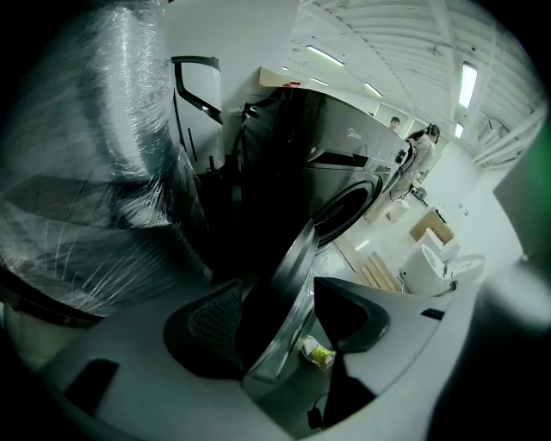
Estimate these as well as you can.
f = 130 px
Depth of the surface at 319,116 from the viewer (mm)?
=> About 175 millimeters
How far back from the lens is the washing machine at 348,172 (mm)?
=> About 300 millimeters
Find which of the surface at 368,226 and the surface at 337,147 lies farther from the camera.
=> The surface at 368,226
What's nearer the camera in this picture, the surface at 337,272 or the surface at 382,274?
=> The surface at 337,272
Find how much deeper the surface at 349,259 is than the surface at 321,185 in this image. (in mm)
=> About 684 millimeters
